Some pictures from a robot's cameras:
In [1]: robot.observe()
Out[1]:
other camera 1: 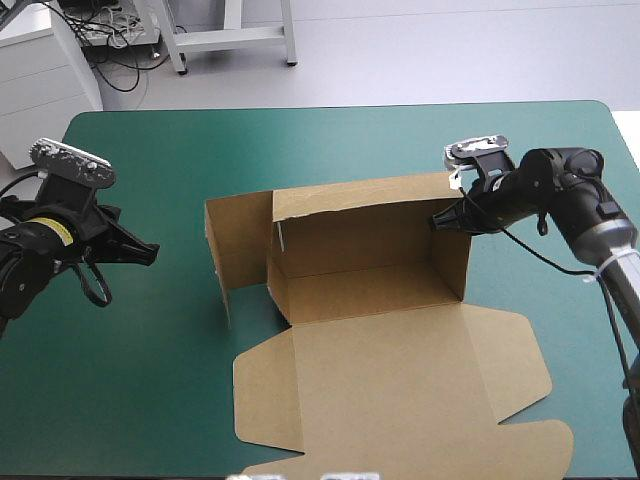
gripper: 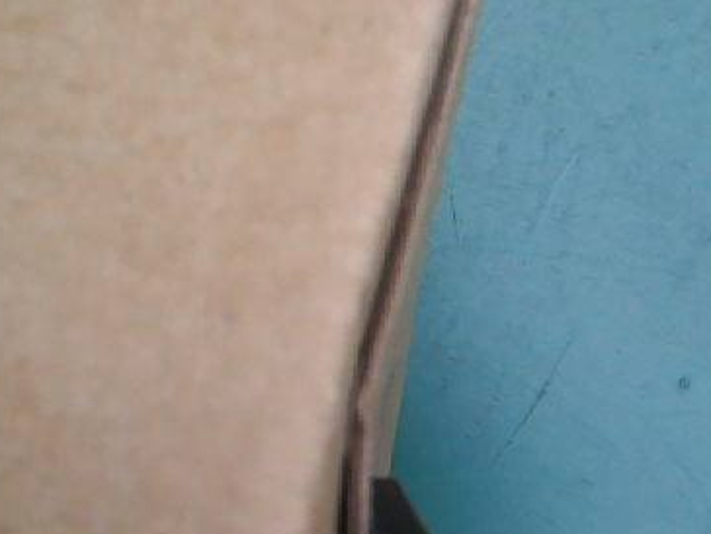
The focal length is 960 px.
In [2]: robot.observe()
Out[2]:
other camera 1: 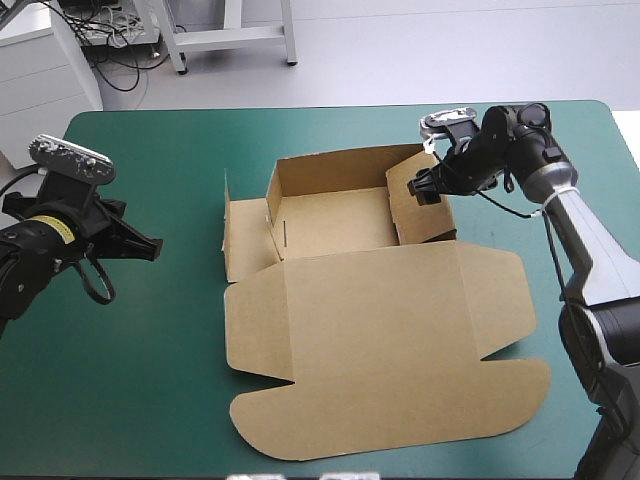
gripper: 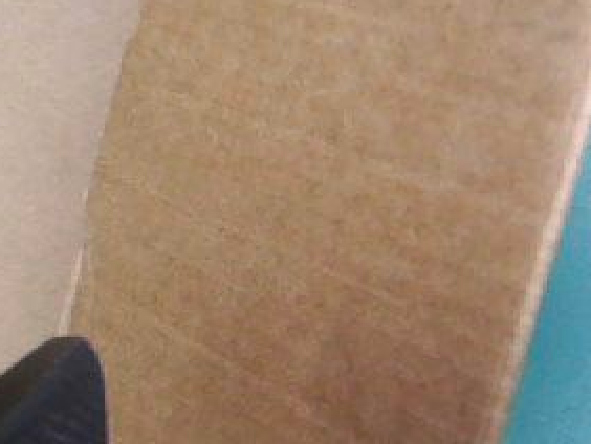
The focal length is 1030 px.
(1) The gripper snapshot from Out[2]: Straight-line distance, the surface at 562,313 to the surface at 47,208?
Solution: about 12.5 cm
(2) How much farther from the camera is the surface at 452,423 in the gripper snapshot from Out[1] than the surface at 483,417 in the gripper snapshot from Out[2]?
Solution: 11.2 cm
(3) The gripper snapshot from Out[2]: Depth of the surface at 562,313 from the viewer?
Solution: about 23.8 cm
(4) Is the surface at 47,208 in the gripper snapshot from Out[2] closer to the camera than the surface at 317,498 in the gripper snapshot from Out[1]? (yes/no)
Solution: no
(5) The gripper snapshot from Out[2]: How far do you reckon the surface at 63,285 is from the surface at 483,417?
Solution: about 14.5 cm
